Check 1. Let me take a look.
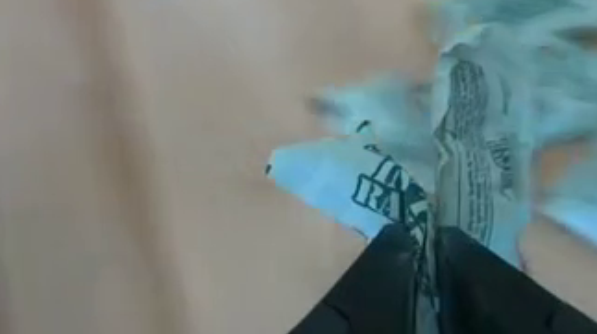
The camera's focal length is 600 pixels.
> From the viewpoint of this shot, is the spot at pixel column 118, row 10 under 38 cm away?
Yep.
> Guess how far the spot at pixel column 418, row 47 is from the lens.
Approx. 17.7 cm.
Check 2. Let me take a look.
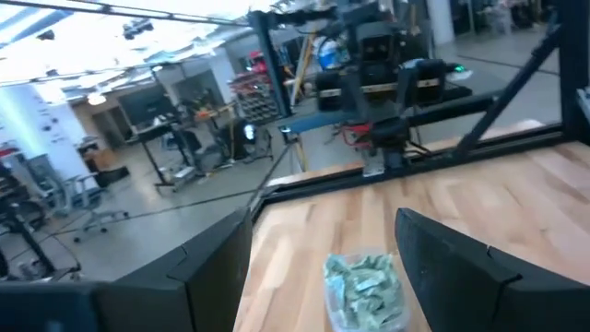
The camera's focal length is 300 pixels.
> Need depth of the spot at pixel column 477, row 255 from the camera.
Approx. 6.9 cm.
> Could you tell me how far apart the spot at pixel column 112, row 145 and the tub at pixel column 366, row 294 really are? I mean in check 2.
Approx. 530.4 cm.
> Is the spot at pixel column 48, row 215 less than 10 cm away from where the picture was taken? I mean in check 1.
Nope.
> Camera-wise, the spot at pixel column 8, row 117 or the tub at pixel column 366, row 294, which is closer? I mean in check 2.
The tub at pixel column 366, row 294.
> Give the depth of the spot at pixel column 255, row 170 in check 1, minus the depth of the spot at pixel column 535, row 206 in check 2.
-32.6 cm.
